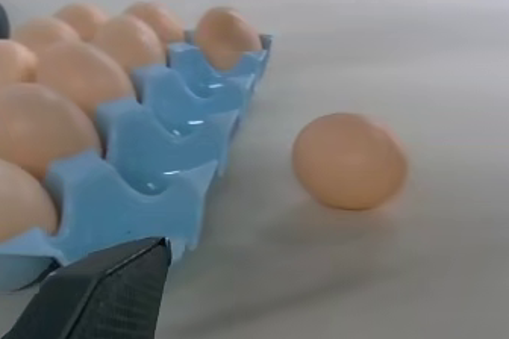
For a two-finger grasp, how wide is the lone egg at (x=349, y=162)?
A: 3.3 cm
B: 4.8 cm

B: 4.8 cm

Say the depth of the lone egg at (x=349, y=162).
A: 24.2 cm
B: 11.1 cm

A: 24.2 cm

